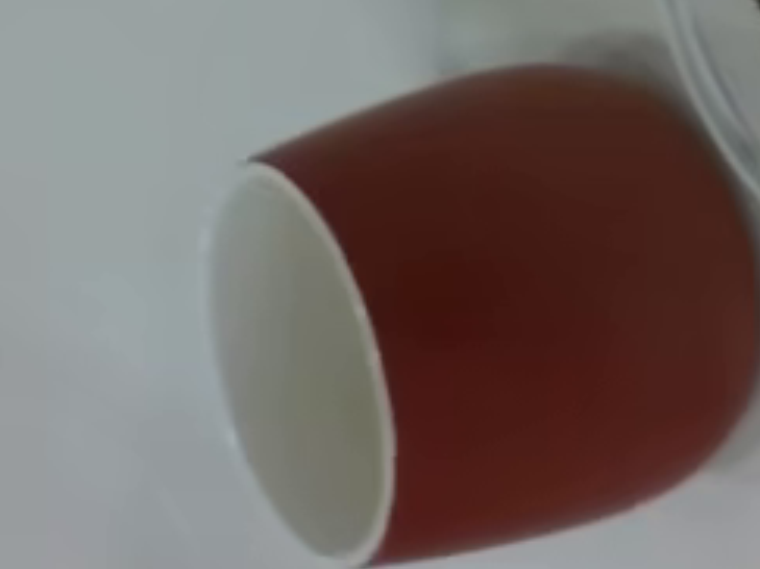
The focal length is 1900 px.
Quick check: the red cup seen at 486,286 wider than 20 cm? Answer yes or no.
no
How far off is the red cup seen at 486,286 from whoever took this picture? Roughly is fine.
34 cm
